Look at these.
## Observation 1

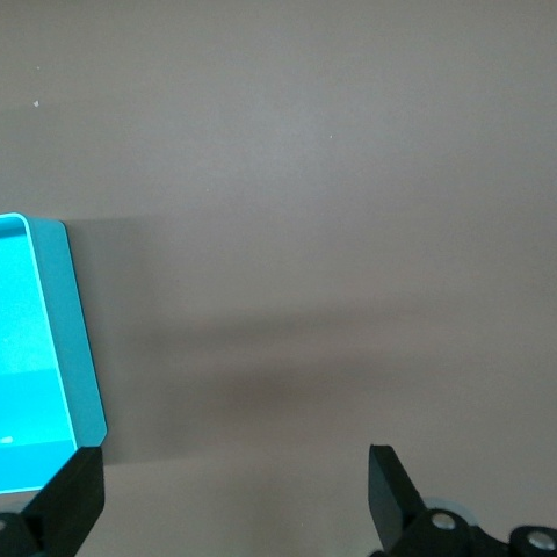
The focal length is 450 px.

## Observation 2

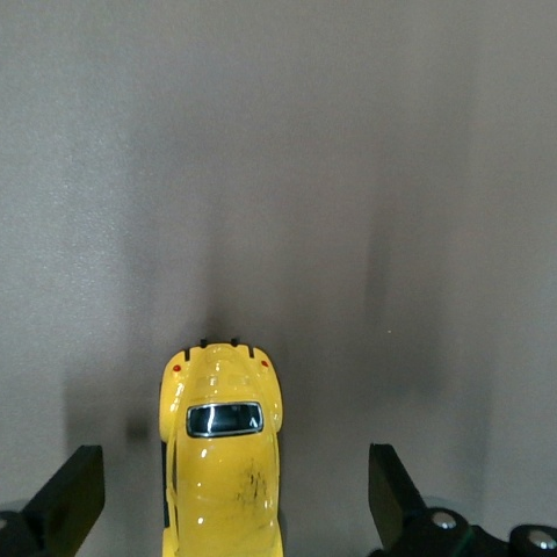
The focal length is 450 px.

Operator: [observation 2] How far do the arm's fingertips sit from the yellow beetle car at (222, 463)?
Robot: 0.6 inches.
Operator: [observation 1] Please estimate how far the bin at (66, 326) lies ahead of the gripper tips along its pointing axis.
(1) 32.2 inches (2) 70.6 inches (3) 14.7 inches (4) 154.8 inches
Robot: (3) 14.7 inches
